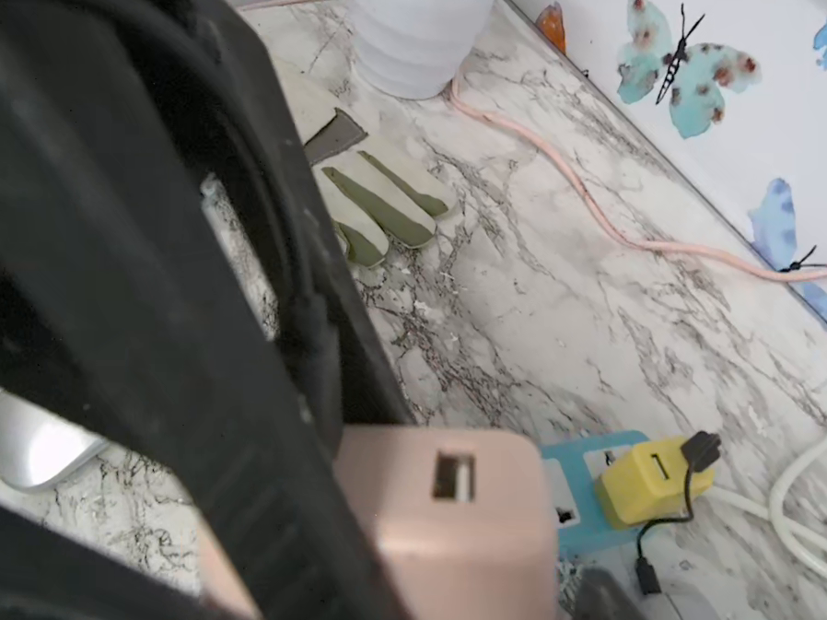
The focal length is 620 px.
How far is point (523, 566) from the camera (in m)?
0.066
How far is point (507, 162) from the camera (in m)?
0.533
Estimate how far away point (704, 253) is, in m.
0.511
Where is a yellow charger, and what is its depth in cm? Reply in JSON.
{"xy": [639, 487], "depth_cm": 29.7}
